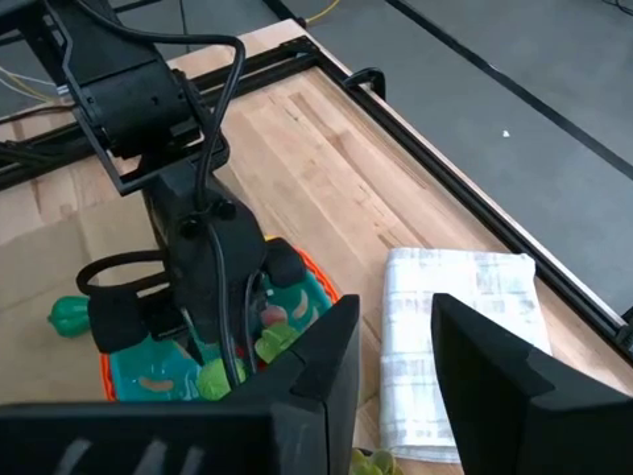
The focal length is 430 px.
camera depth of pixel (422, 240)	24.0 inches
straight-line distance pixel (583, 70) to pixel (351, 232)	95.8 inches
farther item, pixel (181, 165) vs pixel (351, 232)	pixel (351, 232)
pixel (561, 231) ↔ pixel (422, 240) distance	55.1 inches
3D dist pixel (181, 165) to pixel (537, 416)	11.5 inches
